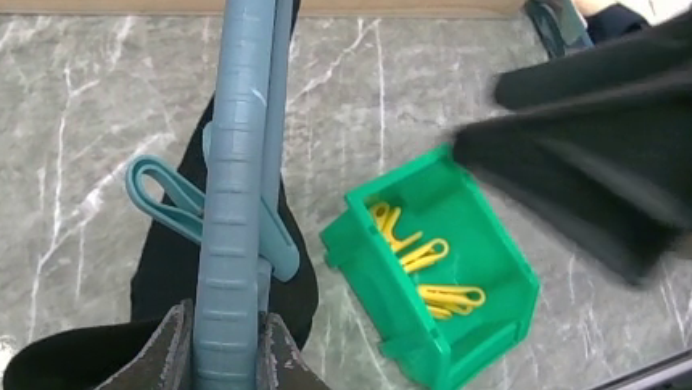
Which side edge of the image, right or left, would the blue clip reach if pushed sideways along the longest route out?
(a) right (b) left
a
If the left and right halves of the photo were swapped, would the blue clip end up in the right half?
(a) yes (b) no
a
